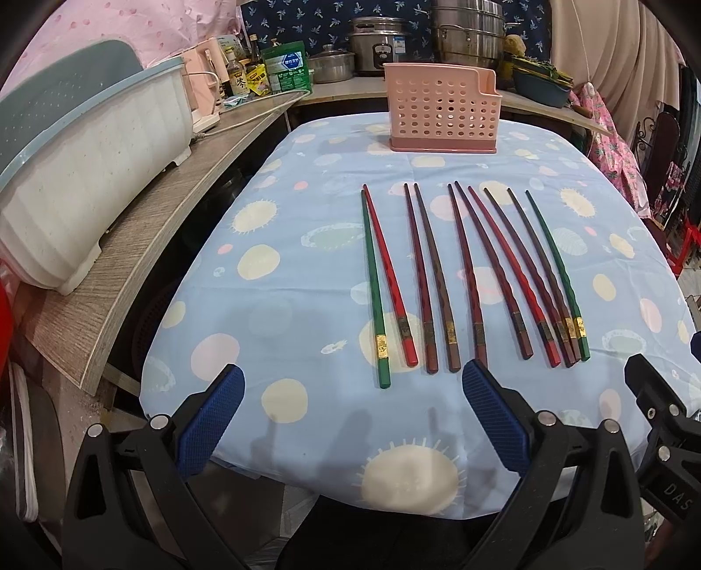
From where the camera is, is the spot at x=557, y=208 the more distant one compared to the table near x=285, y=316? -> Yes.
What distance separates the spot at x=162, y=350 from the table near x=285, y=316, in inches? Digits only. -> 5.4
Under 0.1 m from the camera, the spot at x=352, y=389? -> No.
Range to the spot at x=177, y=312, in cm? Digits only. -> 24.4
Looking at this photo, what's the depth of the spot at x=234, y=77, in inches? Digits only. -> 28.6
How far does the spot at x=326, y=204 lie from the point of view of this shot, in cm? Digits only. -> 32.0
